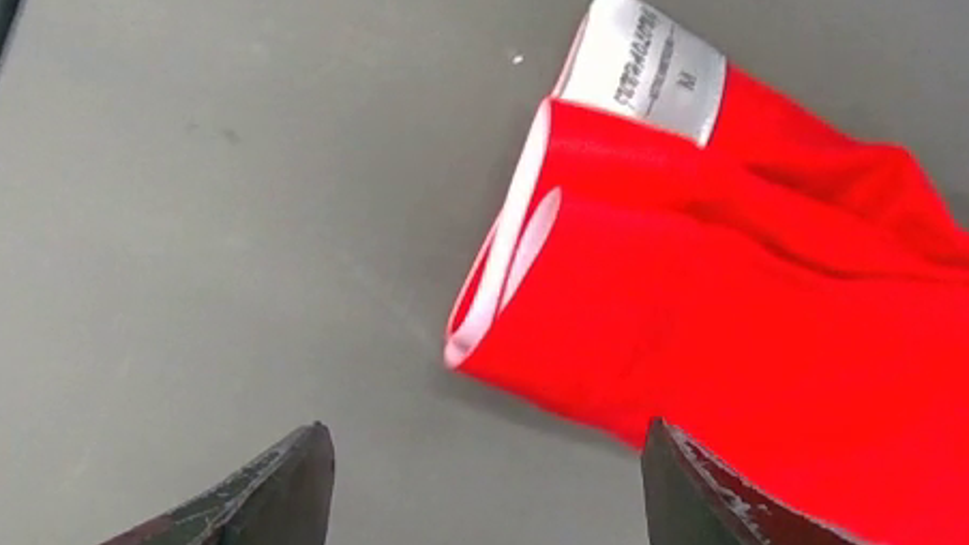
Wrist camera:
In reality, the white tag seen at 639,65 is 3.6 centimeters wide.
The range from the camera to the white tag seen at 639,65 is 19.0 centimeters.
